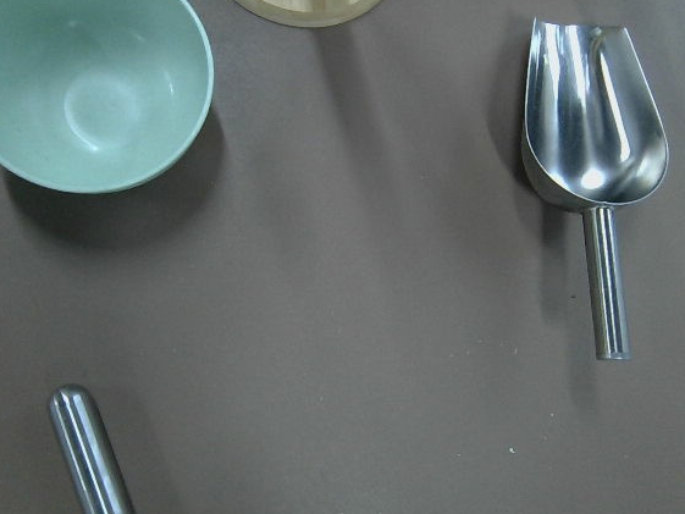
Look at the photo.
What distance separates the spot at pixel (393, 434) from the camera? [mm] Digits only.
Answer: 365
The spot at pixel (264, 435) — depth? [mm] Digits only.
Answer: 351
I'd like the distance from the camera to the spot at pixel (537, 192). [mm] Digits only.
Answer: 374
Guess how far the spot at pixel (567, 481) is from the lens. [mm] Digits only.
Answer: 381
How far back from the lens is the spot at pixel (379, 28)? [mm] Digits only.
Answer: 391
